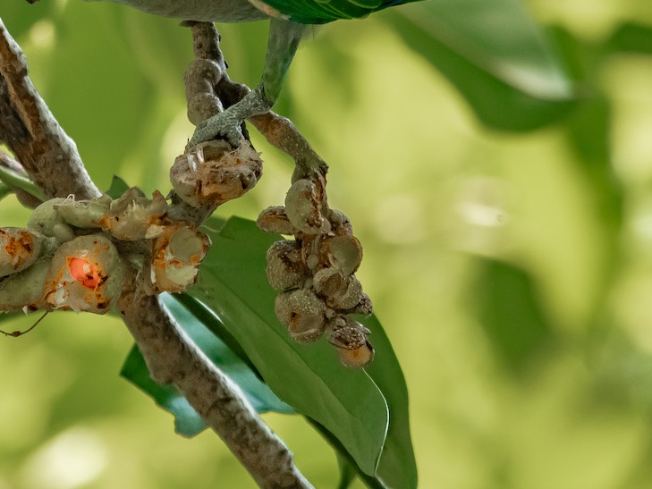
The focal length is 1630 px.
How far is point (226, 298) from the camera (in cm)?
48.1
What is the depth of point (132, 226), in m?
0.412
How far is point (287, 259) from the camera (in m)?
0.433
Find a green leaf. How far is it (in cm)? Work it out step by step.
Location: (283, 355)
Edges: (207, 226), (379, 458)
Size in the image = sqrt((379 - 207)^2 + (458 - 226)^2) = 289 px
Physical size ≈ 8.3 cm
Depth = focal length * physical size / size in the image = 1630 * 8.3 / 289 = 46.8 cm
